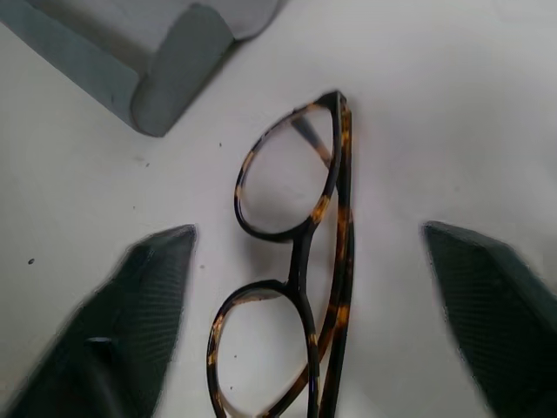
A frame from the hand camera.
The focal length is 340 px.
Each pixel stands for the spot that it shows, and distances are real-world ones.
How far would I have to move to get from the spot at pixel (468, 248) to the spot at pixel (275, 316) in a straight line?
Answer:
Approx. 0.071 m.
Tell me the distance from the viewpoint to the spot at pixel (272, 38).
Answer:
Approx. 0.164 m.
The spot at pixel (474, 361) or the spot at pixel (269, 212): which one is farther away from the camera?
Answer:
The spot at pixel (269, 212).
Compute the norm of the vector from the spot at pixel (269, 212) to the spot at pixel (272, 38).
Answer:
Approx. 0.088 m.
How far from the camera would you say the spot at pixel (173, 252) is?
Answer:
Approx. 0.085 m.
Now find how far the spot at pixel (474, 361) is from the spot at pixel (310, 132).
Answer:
Approx. 0.099 m.
